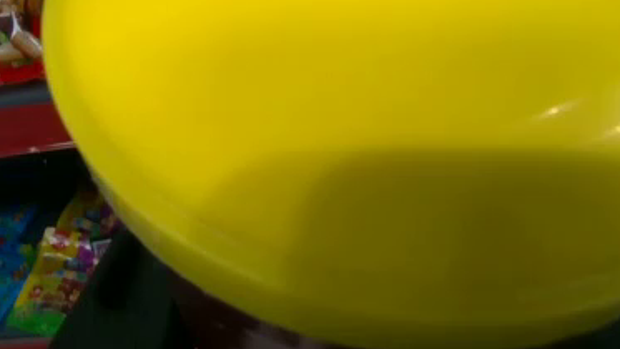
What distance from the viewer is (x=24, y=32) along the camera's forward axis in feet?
1.417

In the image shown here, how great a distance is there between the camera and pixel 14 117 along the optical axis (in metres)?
0.431

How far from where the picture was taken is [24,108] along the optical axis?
42.9 cm

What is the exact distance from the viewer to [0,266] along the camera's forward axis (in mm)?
806

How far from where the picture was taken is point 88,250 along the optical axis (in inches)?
31.91

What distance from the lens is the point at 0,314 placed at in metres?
0.759

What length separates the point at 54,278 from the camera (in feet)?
2.562

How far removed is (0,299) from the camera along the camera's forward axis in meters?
0.770

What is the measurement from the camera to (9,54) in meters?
0.434
